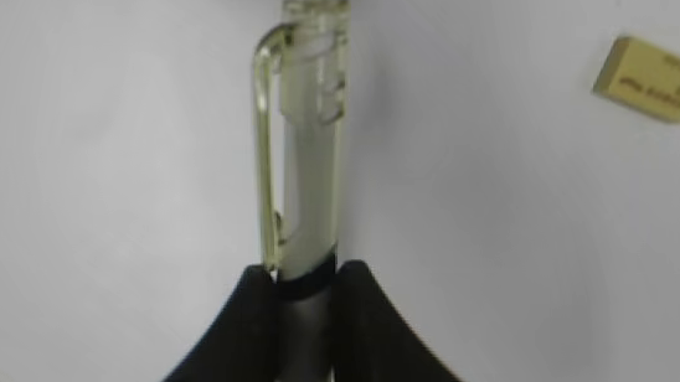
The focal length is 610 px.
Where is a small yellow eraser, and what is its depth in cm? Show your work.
Position in the image: (643, 77)
Edge pixels: (637, 109), (663, 50)
Span in the image = sqrt((663 - 637)**2 + (109 - 50)**2) = 64 px
Real span ~ 2.3 cm
Distance = focal length * real span / span in the image = 610 * 2.3 / 64 = 21.9 cm
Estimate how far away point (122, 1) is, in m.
0.212
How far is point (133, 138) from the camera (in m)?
0.221
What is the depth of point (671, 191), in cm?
24.1
